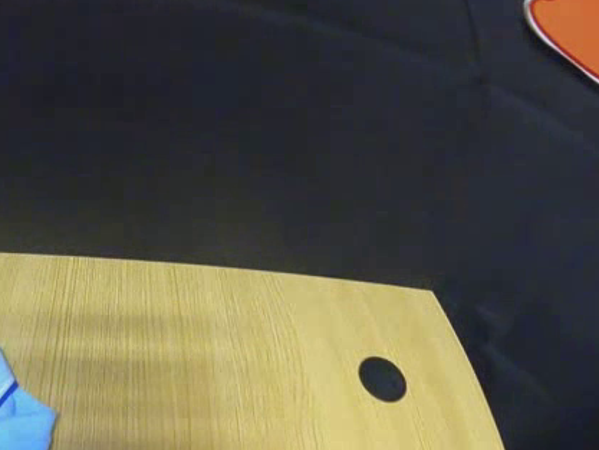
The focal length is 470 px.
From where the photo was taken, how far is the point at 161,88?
0.311 metres

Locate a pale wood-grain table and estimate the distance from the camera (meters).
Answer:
(249,442), 0.312 meters

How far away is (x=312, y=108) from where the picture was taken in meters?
0.353

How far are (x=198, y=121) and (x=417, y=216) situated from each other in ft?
0.794

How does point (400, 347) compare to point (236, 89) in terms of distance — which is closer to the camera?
point (236, 89)

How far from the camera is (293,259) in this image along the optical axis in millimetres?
495

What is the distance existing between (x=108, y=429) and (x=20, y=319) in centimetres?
14.6

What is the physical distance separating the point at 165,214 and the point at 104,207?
0.056 meters

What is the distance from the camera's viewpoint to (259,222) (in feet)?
1.446

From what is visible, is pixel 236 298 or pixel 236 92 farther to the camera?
pixel 236 298

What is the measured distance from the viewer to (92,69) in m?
0.285

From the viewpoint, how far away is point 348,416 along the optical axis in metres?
0.369

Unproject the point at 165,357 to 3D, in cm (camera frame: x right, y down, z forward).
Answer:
(-10.9, 12.5, 35.7)

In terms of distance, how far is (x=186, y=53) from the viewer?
29.6cm

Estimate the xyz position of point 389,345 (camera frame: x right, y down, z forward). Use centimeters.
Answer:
(10.2, 13.3, 47.3)

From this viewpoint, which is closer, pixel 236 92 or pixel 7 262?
pixel 236 92

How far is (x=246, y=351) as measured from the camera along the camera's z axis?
15.57 inches

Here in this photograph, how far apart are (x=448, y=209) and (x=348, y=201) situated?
114mm
